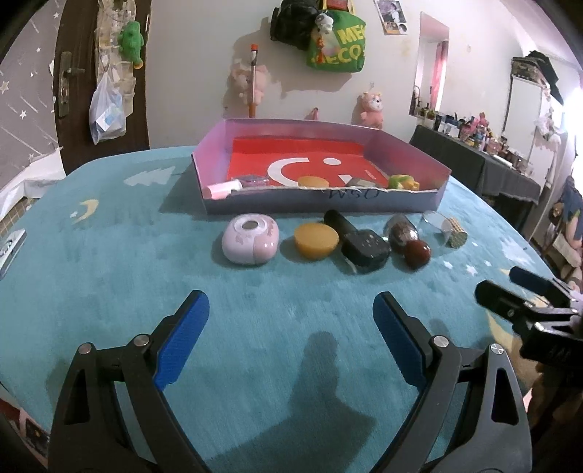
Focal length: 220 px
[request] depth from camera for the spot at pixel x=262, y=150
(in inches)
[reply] 15.3 in
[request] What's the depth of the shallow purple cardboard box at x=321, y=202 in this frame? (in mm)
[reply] 229 mm
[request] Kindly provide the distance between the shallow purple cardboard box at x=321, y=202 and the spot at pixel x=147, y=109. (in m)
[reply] 1.436 m
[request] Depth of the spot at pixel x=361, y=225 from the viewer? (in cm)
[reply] 23.2 cm
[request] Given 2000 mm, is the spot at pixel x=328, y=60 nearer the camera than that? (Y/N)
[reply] Y
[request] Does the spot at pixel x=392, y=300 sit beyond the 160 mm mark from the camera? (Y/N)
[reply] N
